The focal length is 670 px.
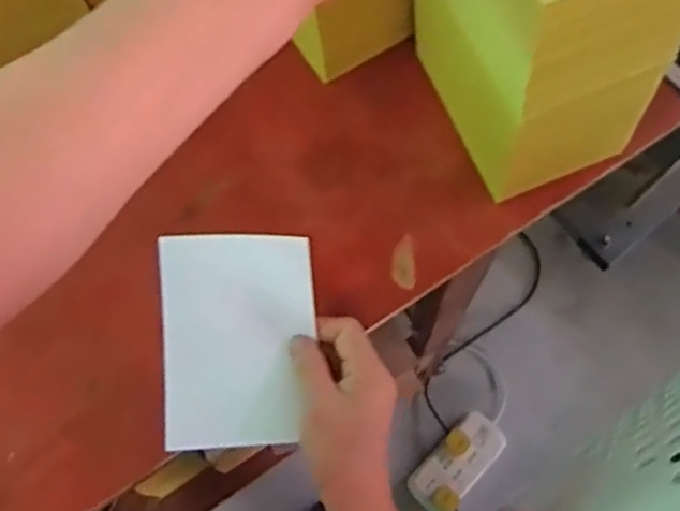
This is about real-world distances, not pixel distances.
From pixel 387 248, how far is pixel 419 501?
881 mm

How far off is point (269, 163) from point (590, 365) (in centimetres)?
95.8

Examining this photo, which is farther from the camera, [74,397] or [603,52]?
[74,397]

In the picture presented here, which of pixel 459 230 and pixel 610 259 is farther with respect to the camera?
pixel 610 259

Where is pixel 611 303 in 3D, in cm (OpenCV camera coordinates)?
(53.1, 9.3, 131.3)

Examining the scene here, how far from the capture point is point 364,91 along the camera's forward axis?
1.922ft

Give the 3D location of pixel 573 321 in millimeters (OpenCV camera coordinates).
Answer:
(466, 132, 1343)

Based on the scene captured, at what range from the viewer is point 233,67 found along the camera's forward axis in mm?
296

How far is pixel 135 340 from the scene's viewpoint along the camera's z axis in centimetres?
52.7

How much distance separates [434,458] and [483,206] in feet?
2.818

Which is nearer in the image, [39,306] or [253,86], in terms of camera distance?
[39,306]

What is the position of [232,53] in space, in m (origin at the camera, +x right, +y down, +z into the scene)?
(-0.047, -0.087, 0.290)

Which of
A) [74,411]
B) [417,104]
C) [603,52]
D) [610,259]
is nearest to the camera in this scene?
[603,52]

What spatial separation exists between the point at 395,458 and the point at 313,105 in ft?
3.092

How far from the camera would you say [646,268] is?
52.06 inches

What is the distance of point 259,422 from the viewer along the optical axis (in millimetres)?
467

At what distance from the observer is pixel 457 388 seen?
1368 mm

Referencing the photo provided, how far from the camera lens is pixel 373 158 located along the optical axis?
56.6cm

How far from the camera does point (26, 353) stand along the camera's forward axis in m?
0.519

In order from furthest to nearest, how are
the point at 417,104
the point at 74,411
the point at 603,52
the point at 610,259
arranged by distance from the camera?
the point at 610,259 > the point at 417,104 > the point at 74,411 > the point at 603,52

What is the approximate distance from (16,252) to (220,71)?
114 millimetres

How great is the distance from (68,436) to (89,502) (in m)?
0.052

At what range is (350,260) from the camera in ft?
1.774
